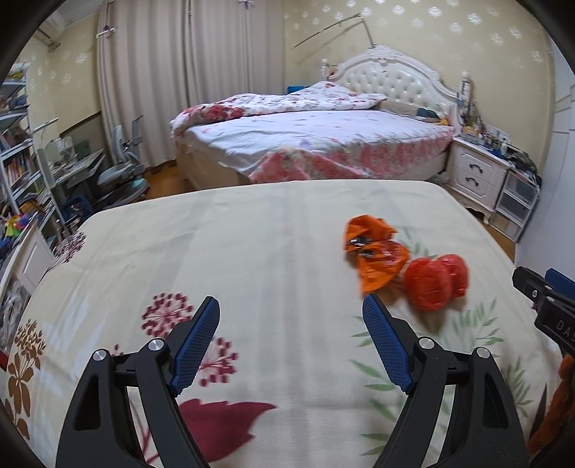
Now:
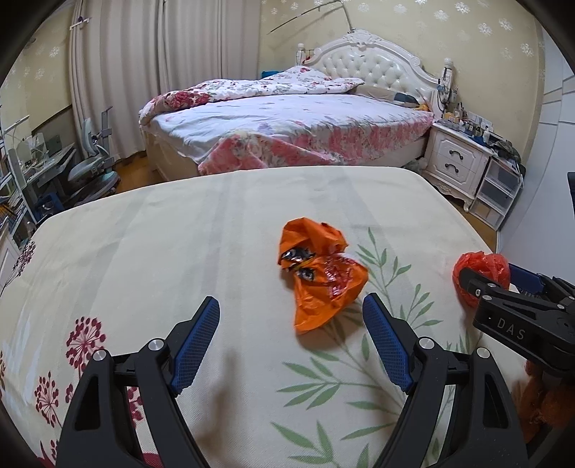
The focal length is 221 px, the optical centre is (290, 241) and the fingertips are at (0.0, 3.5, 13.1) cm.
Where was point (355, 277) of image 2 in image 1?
[403, 254]
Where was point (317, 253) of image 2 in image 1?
[376, 239]
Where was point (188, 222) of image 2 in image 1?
[259, 220]
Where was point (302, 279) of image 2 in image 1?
[365, 257]
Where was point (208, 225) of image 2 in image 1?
[279, 222]
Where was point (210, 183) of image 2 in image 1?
[271, 190]
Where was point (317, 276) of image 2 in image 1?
[376, 254]
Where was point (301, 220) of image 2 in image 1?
[363, 217]
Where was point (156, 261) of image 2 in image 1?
[236, 249]
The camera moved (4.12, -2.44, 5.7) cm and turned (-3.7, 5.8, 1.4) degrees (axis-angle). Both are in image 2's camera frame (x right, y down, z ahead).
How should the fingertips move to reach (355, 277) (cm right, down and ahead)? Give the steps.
Same point in image 1: (403, 254)
Lens distortion: small
Corrected for the turn = (403, 254) rotated by (3.7, -5.8, -1.4) degrees = (376, 237)
Shift in y = 237 - 277 = -40 px
Pixels from centre = 237 - 241 = -4 px
Depth = (focal length * move down - pixels from centre * move ahead) / shift = (221 * (-2.44) - (-4) * 5.7) / (-40) = (-539.24 - (-22.8)) / (-40) = -516.44 / (-40) = 12.9 cm
Right of the camera = (x - centre x) * depth / focal length = (355 - 290) * 12.9 / 221 = 3.8 cm
Down from the camera = (y - centre y) * depth / focal length = (277 - 241) * 12.9 / 221 = 2.1 cm
From the fingertips = (right, down, depth) - fingertips = (3.8, 2.1, 12.9) - (0.0, 3.5, 13.1) = (3.8, -1.4, -0.2) cm
If I closed now, would that point be between the fingertips? maybe
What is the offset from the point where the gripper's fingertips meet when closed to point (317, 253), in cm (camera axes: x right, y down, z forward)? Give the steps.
Same point in image 1: (376, 239)
Lens distortion: too large to triangulate
Depth by eye ≈ 14.6 cm
Right of the camera = (x - centre x) * depth / focal length = (317 - 290) * 14.6 / 221 = 1.8 cm
Down from the camera = (y - centre y) * depth / focal length = (253 - 241) * 14.6 / 221 = 0.8 cm
From the fingertips = (right, down, depth) - fingertips = (1.8, 0.8, 14.6) - (0.0, 3.5, 13.1) = (1.8, -2.7, 1.5) cm
If I closed now, would that point be between the fingertips? no
